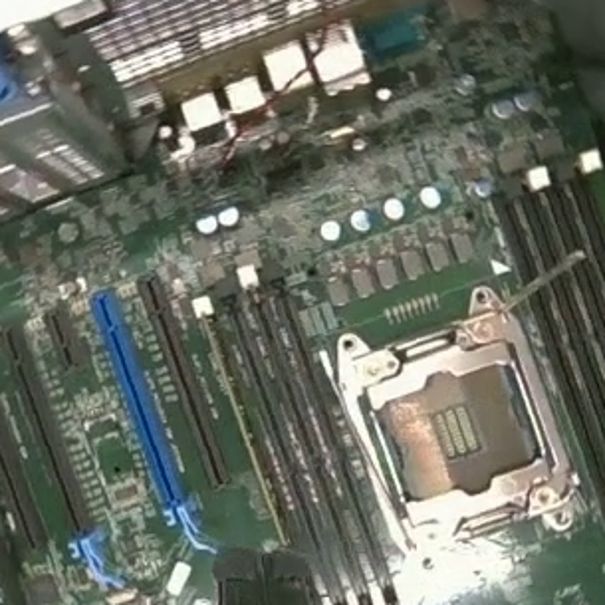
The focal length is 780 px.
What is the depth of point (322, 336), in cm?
31.6
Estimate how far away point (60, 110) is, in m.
0.219
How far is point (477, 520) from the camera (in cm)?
31.0
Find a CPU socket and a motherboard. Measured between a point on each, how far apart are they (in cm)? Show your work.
CPU socket: pixel (449, 409), depth: about 31.2 cm
Motherboard: pixel (352, 334), depth: about 31.4 cm
Gap in the image plane: about 4.9 cm
Depth gap = 31.4 - 31.2 = 0.2 cm
Straight-line distance = sqrt(gap in the image plane^2 + depth gap^2) = sqrt(4.9^2 + 0.2^2) = 4.9 cm
